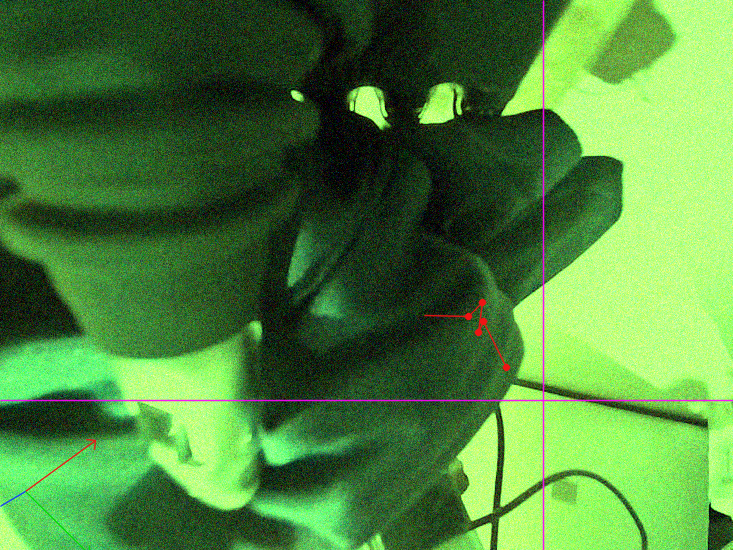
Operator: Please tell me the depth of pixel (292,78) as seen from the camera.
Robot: about 6.2 cm
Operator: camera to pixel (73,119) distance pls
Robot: about 4.7 cm
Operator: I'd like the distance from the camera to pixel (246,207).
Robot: about 6.2 cm
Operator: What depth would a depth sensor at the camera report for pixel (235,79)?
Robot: about 5.3 cm
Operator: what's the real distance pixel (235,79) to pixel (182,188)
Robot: about 1.8 cm
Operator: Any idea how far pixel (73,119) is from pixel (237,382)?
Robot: about 5.4 cm
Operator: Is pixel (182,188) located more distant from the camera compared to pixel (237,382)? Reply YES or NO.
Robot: NO
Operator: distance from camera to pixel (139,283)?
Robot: about 6.3 cm
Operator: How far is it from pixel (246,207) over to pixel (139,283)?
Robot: about 2.3 cm
